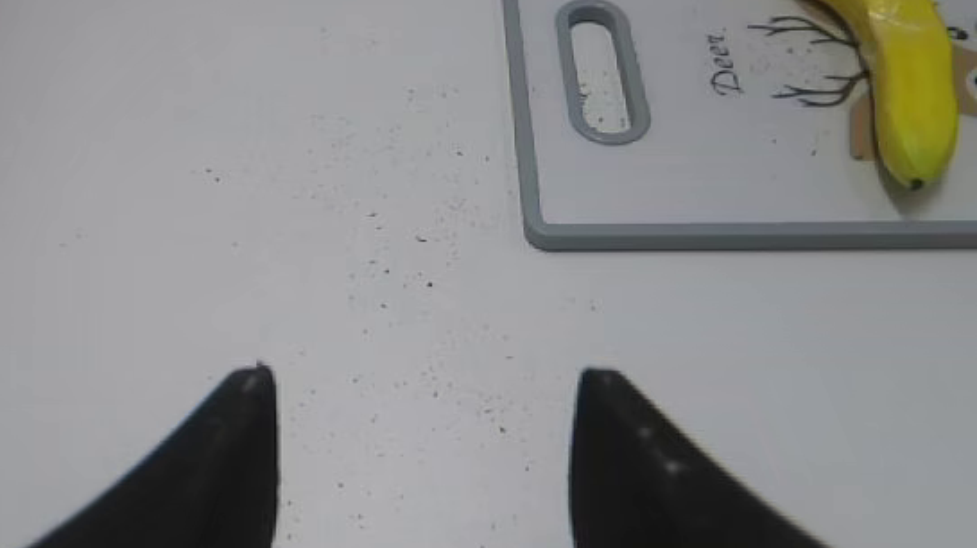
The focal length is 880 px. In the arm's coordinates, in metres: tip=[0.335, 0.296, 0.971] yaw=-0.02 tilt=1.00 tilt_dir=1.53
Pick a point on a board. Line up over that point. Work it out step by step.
Board: pixel (673, 233)
Spot straight below the gripper: below the image
Gap right in the image ≈ 0.123 m
Gap up in the image ≈ 0.184 m
Image right, in the arm's axes = (cos(yaw), sin(yaw)) = (cos(-0.02), sin(-0.02)) = (1.000, -0.020)
Image up, in the arm's axes = (-sin(yaw), cos(yaw)) = (0.020, 1.000)
Move = gap right · image right + gap up · image up = 0.123 · (1.000, -0.020) + 0.184 · (0.020, 1.000) = (0.127, 0.182) m
Goal = tip + move = (0.335, 0.296) + (0.127, 0.182) = (0.462, 0.478) m
Distance to move = √(0.127² + 0.182²) = 0.222 m
Lined up already (within 0.02 m)? 0.222 ≥ 0.02, so no
